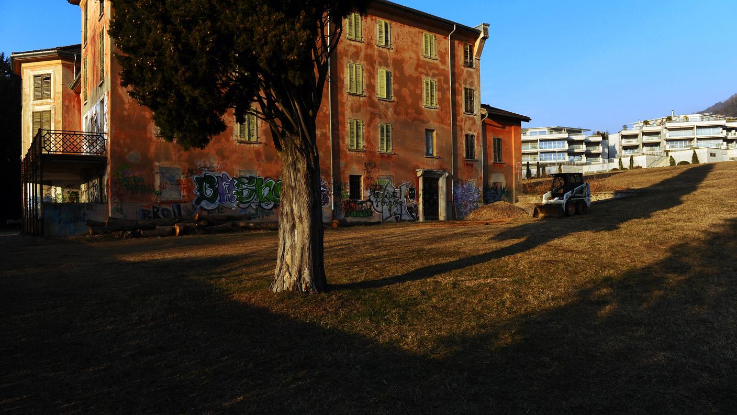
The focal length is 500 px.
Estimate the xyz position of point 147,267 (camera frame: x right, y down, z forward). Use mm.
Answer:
(-4838, 1311, 11031)

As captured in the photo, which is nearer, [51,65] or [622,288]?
[622,288]

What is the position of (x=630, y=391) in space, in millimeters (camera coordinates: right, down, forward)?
(2247, 1573, 4324)

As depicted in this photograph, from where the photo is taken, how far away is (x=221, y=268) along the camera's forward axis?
35.1ft

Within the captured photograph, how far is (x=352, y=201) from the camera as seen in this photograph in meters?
26.0

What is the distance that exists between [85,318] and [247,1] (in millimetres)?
4798

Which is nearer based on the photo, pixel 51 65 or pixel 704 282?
pixel 704 282

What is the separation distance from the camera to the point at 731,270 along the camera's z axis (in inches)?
339

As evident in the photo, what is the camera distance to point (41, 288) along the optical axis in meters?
8.80

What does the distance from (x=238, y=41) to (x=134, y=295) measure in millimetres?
4376

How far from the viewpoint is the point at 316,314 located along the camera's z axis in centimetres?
686

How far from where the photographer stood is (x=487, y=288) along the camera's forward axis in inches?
319

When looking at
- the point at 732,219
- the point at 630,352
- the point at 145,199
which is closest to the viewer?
the point at 630,352

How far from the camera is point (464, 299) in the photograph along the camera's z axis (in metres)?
7.52

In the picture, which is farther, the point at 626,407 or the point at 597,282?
the point at 597,282

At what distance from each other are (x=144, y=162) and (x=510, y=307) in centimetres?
1794

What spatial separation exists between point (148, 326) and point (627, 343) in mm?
5720

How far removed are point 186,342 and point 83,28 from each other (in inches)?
1015

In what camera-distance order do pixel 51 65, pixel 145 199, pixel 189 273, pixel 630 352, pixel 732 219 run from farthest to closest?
1. pixel 51 65
2. pixel 145 199
3. pixel 732 219
4. pixel 189 273
5. pixel 630 352

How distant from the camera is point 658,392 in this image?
4273 millimetres

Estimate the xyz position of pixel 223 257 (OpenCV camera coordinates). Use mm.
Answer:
(-3552, 1214, 12375)

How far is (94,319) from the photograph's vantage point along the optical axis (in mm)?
6734

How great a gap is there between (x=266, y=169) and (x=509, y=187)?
17.1 metres
